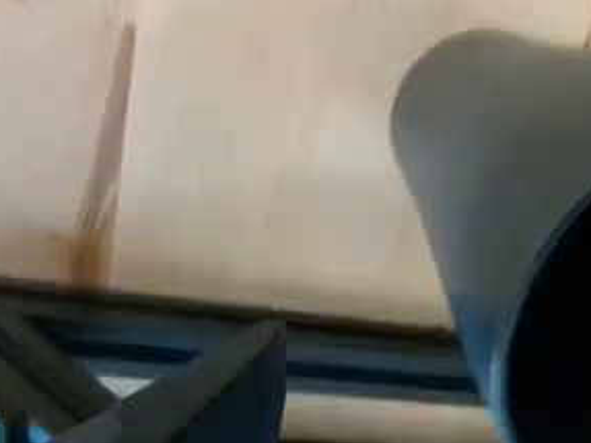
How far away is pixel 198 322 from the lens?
0.770 feet

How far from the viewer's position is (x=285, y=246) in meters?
0.235

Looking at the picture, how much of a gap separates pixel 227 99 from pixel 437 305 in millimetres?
107

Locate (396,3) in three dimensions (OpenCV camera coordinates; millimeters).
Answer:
(31, -66, 202)

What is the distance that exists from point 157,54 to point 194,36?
12 millimetres

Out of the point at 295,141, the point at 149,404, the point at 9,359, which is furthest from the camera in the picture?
the point at 295,141

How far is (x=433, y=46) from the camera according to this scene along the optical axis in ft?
0.683

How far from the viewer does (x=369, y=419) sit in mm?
261

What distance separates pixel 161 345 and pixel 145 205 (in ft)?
0.152

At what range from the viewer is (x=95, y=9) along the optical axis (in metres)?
0.201

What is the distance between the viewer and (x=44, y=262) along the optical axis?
9.19 inches

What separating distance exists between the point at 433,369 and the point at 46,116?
0.499 feet

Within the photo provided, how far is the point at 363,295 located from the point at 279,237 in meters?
0.039

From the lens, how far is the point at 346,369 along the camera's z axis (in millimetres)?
238

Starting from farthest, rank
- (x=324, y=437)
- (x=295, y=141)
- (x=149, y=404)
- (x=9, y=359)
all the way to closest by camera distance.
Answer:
(x=324, y=437) > (x=295, y=141) > (x=9, y=359) > (x=149, y=404)

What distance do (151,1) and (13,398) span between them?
0.112m

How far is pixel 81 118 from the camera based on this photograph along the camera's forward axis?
0.214m

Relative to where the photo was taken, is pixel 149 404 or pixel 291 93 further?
pixel 291 93

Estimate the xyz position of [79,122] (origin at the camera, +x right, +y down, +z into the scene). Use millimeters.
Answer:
(-62, -29, 215)

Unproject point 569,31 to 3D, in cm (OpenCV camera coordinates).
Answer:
(8.9, -6.2, 20.7)

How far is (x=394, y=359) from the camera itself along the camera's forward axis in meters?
0.239

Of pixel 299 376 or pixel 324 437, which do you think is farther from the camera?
pixel 324 437
